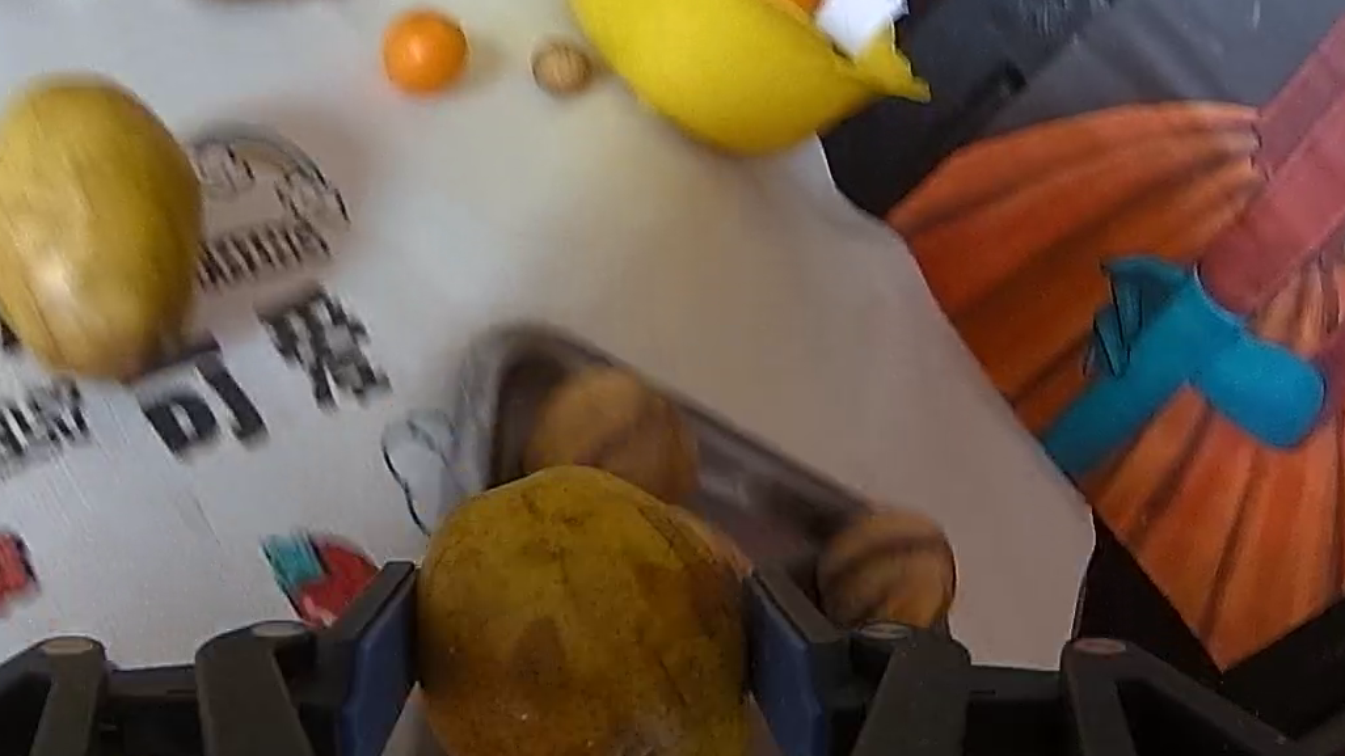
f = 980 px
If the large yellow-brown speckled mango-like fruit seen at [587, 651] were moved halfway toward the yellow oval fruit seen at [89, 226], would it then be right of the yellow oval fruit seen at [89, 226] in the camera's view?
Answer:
yes
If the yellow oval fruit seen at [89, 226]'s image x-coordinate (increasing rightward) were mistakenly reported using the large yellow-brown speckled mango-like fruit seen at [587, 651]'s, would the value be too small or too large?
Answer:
too large
